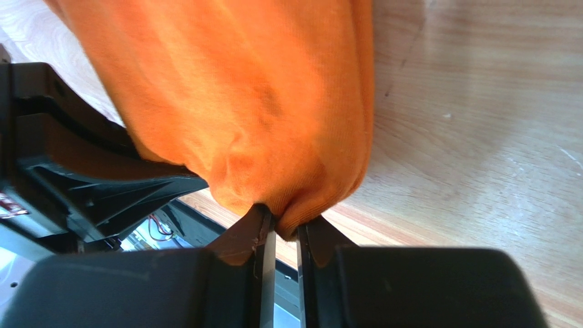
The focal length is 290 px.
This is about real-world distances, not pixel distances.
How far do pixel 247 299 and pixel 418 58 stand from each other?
7.5cm

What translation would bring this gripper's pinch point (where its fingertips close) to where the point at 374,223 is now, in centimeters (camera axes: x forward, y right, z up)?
(-0.3, 4.4, -1.3)

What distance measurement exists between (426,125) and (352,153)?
2.6 centimetres

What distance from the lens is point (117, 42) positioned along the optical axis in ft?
0.490

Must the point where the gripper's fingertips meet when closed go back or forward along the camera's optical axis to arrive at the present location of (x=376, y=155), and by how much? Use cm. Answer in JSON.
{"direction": "back", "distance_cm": 3.5}

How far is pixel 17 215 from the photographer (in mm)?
112

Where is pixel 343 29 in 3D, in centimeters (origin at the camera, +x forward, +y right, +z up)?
(8.4, 1.6, 3.8)

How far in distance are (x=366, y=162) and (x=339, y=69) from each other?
3.8 cm

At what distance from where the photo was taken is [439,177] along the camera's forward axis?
104 mm

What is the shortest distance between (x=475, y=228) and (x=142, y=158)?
169mm

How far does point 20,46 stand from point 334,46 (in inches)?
15.69

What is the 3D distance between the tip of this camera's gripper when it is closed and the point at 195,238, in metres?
0.323

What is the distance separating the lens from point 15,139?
0.106 meters

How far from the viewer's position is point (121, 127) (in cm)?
16.7

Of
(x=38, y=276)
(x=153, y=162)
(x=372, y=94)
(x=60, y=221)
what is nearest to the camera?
(x=38, y=276)

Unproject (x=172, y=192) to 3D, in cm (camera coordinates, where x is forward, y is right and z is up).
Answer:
(19.9, -7.8, -2.0)

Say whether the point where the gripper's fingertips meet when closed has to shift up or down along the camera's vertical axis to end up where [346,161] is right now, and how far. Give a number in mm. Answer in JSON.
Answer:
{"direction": "up", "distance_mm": 18}

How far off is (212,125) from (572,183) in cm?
13.6

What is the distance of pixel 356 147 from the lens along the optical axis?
10.4 cm

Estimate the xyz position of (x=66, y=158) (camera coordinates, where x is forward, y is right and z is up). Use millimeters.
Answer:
(117, -89, 2)

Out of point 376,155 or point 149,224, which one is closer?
point 376,155

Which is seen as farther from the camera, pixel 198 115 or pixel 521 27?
pixel 198 115

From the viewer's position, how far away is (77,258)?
3.5 cm

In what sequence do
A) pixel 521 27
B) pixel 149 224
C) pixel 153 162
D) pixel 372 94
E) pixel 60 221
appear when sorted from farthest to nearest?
pixel 149 224, pixel 153 162, pixel 60 221, pixel 372 94, pixel 521 27

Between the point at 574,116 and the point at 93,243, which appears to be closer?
the point at 574,116

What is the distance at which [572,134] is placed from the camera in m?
0.071

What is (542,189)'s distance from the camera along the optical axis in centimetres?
8.4
